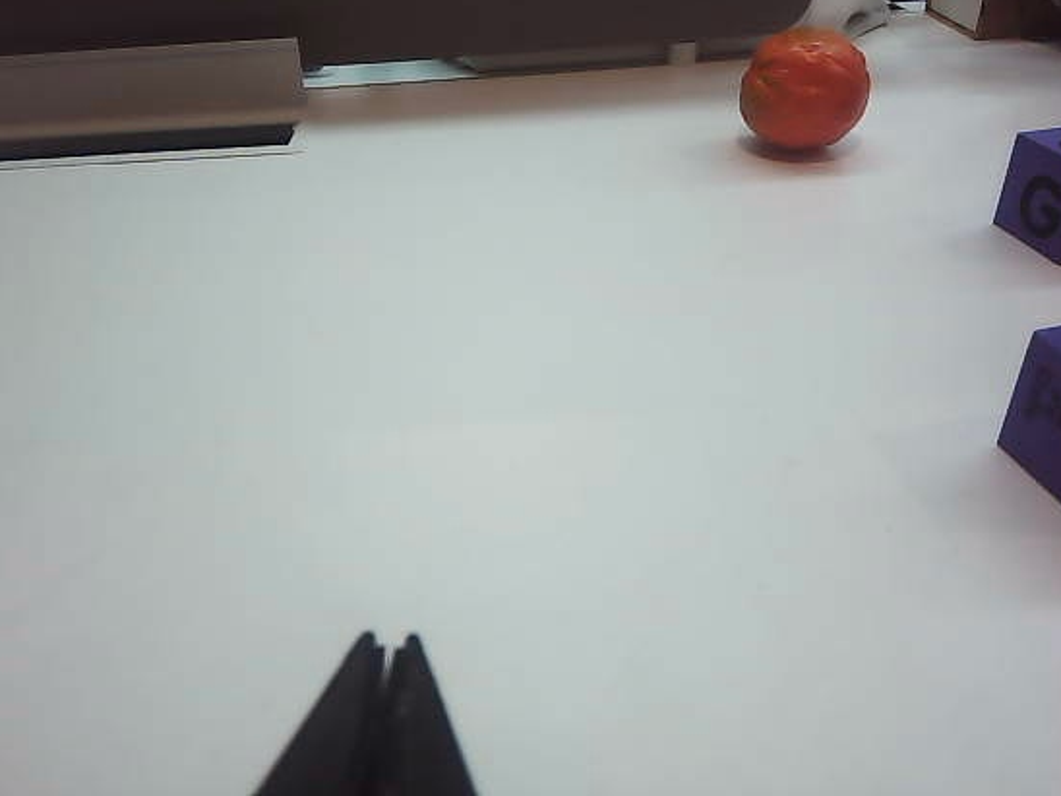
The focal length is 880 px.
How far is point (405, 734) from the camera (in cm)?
8.2
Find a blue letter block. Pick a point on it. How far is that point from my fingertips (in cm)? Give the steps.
Where the fingertips would meet: pixel (391, 671), depth ≈ 9.6 cm
Blue letter block: pixel (1040, 196), depth ≈ 44.5 cm
Ahead = object depth − fingertip depth = 44.5 − 9.6 = 34.9 cm
Right of the fingertips ≈ 29.4 cm
Down from the fingertips ≈ -10.3 cm
Distance = √(ahead² + right² + down²) = √(34.9² + 29.4² + (-10.3)²) = 46.8 cm
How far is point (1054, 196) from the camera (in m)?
0.437
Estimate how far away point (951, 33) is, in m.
0.788
